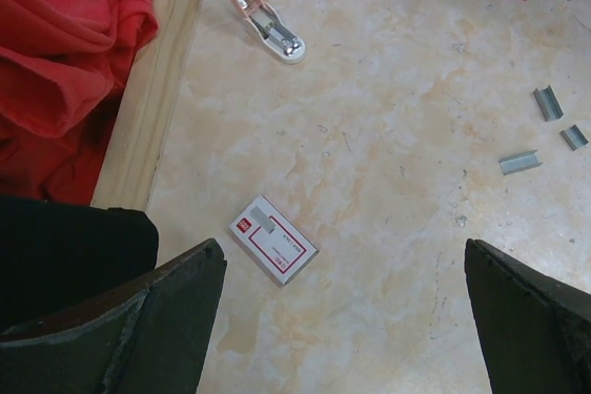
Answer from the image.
the red-and-white box at x=263, y=231 forward offset from fingertips along the gripper's pointing direction: 11.3 cm
lateral correction for the red-and-white box at x=263, y=231: Left
